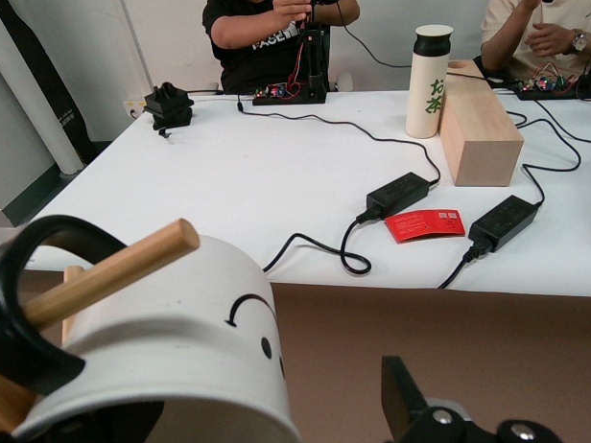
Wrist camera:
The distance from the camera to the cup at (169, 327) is 11.7 centimeters.
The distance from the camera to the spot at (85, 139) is 215.0 centimeters.
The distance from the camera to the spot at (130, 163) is 82.3 centimeters.
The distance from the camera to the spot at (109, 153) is 86.2 centimeters.
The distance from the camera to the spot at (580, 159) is 69.5 centimeters.
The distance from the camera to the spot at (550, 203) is 60.7 centimeters.
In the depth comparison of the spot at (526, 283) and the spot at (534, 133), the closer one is the spot at (526, 283).
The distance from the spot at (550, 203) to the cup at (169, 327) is 67.6 centimeters.
